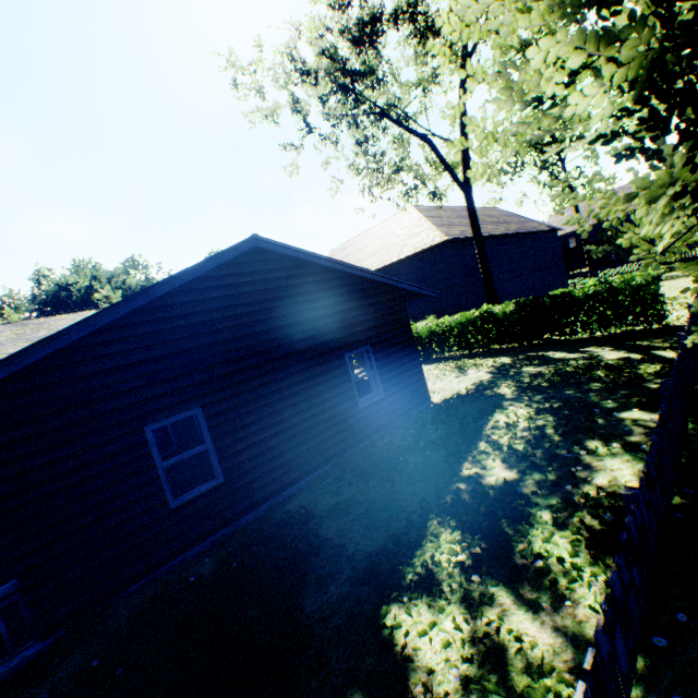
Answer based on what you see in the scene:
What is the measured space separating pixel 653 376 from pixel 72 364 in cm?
1121

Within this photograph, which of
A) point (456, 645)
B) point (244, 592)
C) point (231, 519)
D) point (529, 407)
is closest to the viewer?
point (456, 645)

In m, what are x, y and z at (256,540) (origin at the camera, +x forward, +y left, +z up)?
(5.75, 1.52, -3.15)

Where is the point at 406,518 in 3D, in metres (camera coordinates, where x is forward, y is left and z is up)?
(4.96, -0.81, -2.41)

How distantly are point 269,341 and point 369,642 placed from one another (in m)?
6.02

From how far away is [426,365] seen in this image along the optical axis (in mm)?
16016

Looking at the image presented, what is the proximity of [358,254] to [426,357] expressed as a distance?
1499 centimetres

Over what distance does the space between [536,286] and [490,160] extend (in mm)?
23728

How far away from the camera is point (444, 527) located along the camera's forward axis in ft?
15.0

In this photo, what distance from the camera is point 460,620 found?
326 cm

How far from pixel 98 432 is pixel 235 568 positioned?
10.6ft

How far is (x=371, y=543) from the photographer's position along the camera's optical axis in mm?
4703

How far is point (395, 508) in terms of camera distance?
5.32m

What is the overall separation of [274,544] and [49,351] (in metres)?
4.42

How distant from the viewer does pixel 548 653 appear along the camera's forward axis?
2.69m

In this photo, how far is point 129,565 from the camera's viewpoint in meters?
5.91

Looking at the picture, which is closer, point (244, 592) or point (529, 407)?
point (244, 592)

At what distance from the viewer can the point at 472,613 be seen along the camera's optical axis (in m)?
3.28

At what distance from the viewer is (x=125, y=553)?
19.4 feet

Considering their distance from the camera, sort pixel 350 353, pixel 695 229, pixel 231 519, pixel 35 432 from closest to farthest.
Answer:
pixel 695 229, pixel 35 432, pixel 231 519, pixel 350 353

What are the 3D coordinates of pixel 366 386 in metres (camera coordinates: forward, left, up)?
(13.64, -0.70, -1.47)

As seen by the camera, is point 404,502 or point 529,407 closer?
point 404,502

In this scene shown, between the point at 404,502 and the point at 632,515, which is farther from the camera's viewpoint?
the point at 404,502
